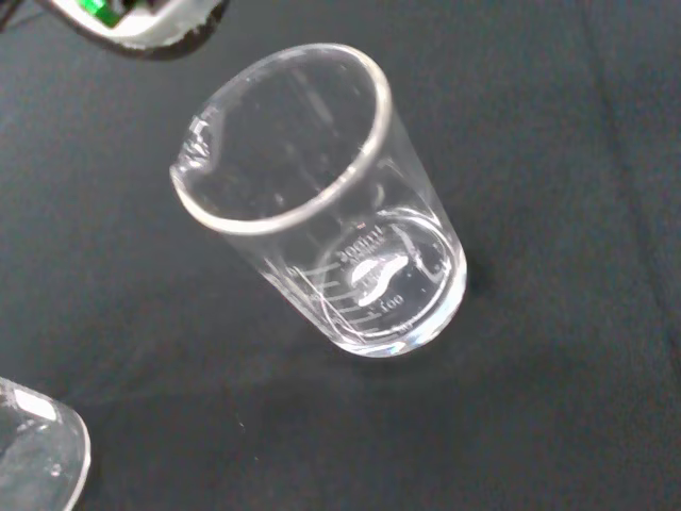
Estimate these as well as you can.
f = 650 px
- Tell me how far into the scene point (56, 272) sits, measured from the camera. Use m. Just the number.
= 0.355
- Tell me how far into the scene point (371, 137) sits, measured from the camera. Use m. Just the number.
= 0.165
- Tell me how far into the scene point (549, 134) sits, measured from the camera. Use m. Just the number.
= 0.272
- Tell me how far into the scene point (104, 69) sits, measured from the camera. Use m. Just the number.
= 0.448
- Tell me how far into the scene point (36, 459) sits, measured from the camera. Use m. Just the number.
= 0.254
